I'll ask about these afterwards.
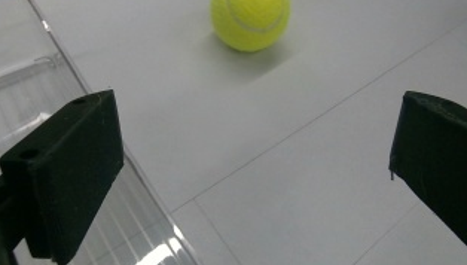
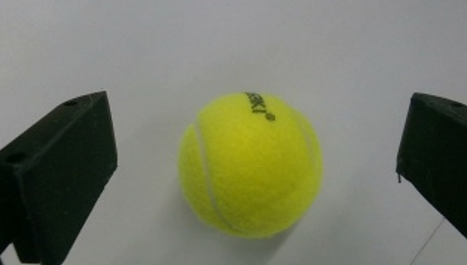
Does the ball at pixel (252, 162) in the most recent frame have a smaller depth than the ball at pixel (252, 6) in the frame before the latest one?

yep

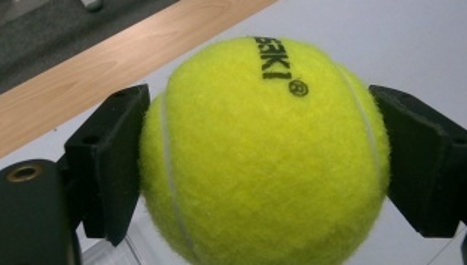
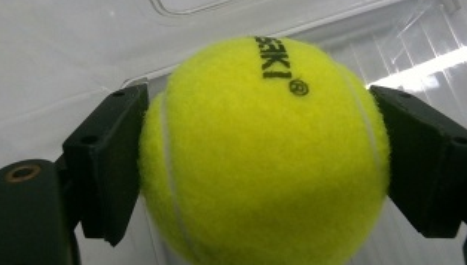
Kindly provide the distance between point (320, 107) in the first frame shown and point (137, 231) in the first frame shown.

164 millimetres

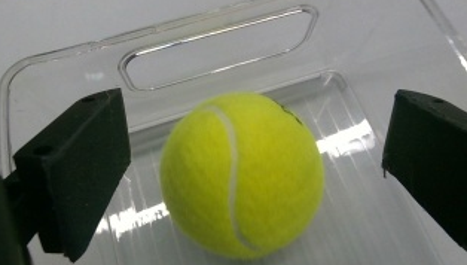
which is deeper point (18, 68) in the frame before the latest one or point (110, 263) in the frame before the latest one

point (18, 68) in the frame before the latest one

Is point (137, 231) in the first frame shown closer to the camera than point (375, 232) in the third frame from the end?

yep

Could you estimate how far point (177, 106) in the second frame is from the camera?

192 millimetres

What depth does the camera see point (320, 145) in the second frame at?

192 millimetres

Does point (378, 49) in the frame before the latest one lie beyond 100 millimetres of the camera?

yep

